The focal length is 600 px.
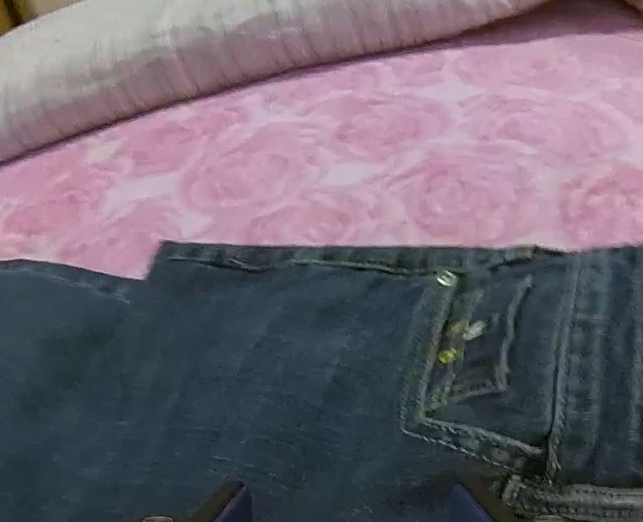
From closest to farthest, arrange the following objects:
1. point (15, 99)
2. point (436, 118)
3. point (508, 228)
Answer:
point (508, 228), point (436, 118), point (15, 99)

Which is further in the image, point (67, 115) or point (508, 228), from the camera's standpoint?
point (67, 115)

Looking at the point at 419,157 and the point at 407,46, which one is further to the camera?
the point at 407,46

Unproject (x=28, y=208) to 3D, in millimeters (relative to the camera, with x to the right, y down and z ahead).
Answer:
(-298, -62, 564)

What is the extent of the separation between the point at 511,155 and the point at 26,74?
23.26 inches

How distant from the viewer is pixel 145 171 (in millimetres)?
550

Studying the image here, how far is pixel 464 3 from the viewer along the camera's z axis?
642mm

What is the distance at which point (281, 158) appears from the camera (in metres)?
0.500

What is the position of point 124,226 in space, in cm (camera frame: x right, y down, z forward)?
(-15.9, -3.1, 47.2)

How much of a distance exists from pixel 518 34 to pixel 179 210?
1.466ft

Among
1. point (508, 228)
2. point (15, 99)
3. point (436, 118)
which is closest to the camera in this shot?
point (508, 228)

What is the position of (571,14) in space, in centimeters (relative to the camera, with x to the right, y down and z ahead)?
(31.1, -32.9, 68.5)

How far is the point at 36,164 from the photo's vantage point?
66.5 centimetres

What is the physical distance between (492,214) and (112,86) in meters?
0.499

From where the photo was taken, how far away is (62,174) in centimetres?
61.2

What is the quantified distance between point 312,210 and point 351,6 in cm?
34.5

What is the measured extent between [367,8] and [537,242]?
42.8cm

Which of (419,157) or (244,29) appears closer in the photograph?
(419,157)

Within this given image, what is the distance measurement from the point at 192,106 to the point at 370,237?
0.380m

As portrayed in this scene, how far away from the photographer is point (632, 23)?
63.8 centimetres

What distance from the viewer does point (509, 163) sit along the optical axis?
41.3cm

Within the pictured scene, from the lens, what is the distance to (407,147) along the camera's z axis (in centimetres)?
46.5

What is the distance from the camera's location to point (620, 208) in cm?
34.0
